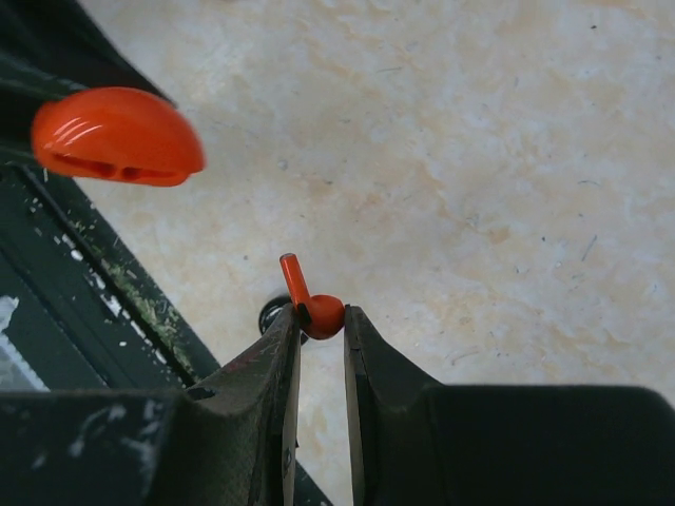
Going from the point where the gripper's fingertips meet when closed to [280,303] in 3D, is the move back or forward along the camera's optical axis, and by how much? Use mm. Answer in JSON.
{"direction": "forward", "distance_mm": 218}

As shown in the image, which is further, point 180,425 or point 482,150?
point 482,150

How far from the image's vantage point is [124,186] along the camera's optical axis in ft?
1.237

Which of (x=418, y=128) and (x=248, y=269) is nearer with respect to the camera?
(x=418, y=128)

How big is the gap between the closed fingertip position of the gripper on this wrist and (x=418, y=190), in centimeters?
23.3

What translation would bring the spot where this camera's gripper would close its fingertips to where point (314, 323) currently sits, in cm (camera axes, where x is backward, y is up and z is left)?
(1.6, -0.1, 0.4)

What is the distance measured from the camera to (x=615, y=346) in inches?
14.12

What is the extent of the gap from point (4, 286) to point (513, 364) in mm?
485

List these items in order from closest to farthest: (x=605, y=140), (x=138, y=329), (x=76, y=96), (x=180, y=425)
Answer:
(x=180, y=425) < (x=76, y=96) < (x=605, y=140) < (x=138, y=329)

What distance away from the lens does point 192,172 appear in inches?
5.33

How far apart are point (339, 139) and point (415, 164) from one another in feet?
0.226

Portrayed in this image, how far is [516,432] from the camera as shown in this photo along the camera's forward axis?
0.105 feet

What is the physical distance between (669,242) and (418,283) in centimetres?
21.2

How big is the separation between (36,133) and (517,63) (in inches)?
13.45

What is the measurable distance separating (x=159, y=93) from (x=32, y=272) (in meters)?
0.348

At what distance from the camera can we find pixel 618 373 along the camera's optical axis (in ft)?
1.186

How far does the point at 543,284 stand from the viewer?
0.357 metres

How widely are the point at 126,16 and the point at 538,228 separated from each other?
0.403 metres

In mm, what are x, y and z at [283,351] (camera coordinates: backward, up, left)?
(-100, -23, 13)

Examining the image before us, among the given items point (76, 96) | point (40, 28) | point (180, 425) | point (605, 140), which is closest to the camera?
point (180, 425)

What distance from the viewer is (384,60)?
13.56 inches

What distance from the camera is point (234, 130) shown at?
0.363 metres

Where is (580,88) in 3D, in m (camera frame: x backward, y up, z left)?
(-0.334, 0.138, -0.199)

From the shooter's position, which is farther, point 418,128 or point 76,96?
point 418,128

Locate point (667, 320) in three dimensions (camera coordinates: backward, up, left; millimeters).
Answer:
(-352, -56, -284)

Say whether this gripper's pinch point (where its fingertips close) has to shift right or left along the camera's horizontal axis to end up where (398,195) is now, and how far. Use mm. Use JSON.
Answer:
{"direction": "right", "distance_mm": 56}

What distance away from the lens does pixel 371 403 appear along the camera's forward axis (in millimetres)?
65
